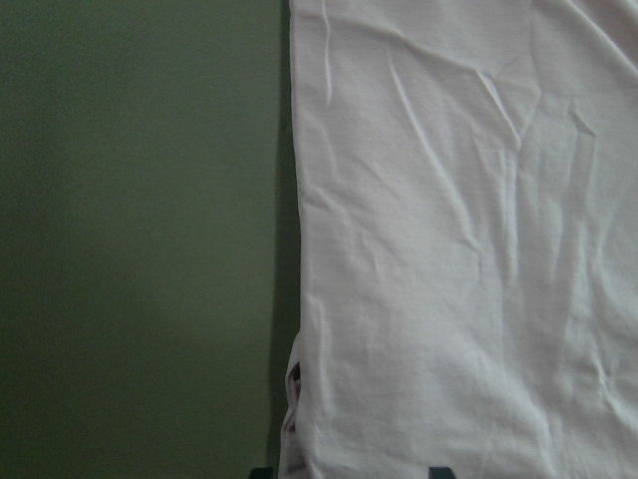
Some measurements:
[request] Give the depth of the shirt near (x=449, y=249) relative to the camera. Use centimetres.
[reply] 18.7 centimetres.
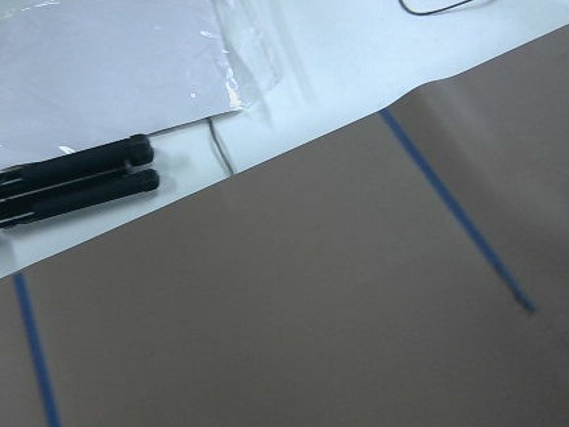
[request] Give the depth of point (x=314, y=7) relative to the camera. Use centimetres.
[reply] 88.5 centimetres.
